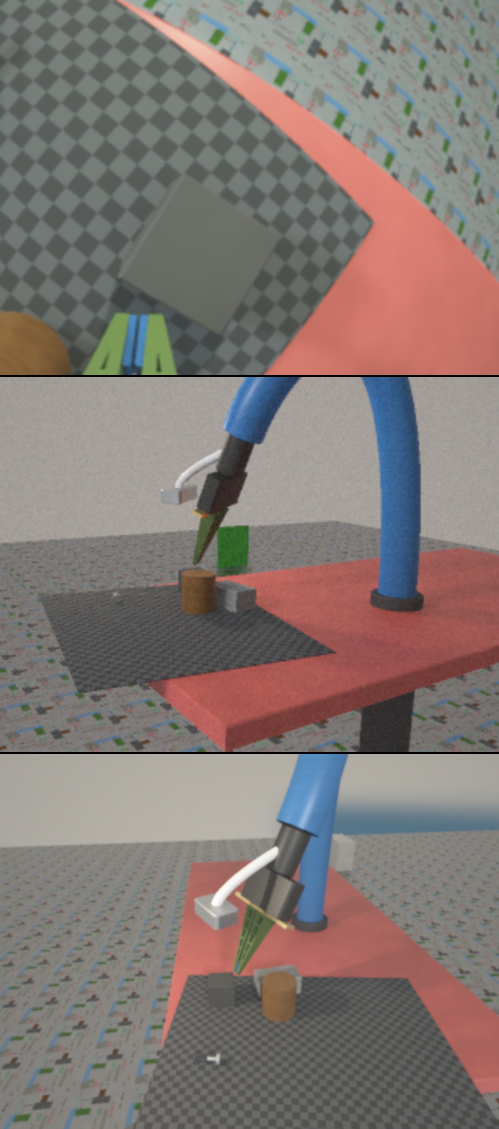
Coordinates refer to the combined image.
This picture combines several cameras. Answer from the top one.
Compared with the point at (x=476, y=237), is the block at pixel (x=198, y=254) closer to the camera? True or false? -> true
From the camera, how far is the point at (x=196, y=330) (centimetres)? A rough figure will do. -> 16 cm
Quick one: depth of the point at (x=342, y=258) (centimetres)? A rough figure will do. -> 19 cm
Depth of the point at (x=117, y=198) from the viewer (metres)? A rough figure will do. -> 0.15 m
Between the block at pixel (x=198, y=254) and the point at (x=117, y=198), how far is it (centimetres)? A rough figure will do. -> 6 cm
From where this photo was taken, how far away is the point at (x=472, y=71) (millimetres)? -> 1173 mm
